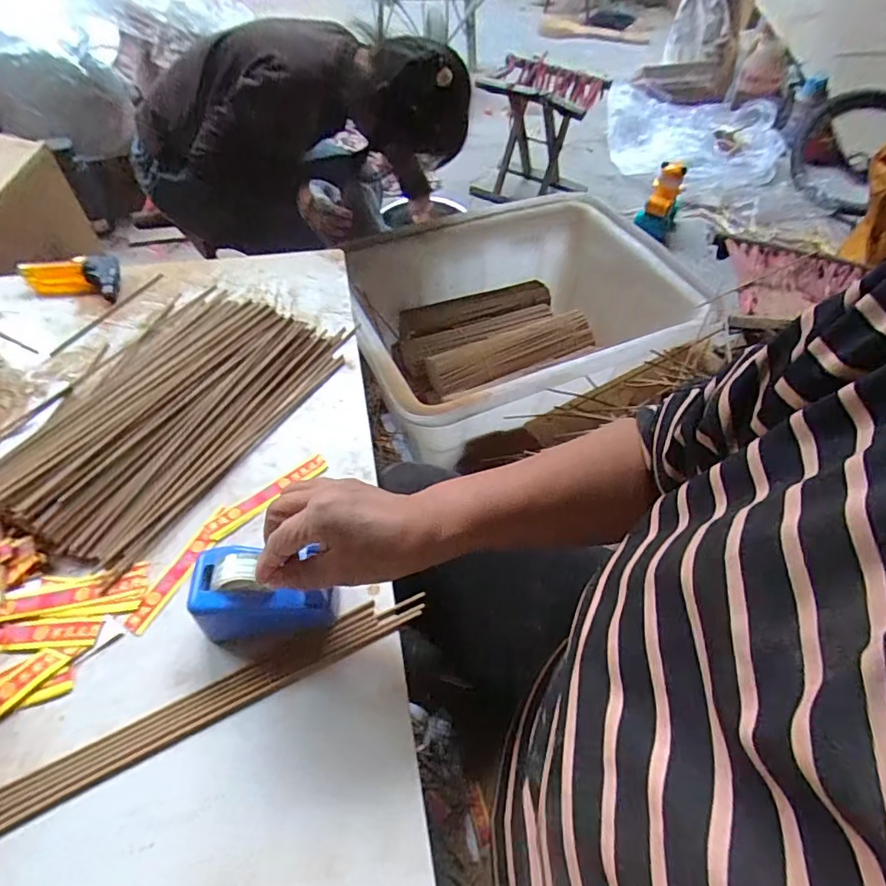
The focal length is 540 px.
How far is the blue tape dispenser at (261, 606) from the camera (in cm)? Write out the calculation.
Edges: (187, 611), (333, 590)
True span ≈ 11.0 cm
Span in pixels = √((333 - 187)² + (611 - 590)²) = 148 px
Distance from the camera = focal length · true span / span in pixels = 540 · 11.0 / 148 = 40.1 cm
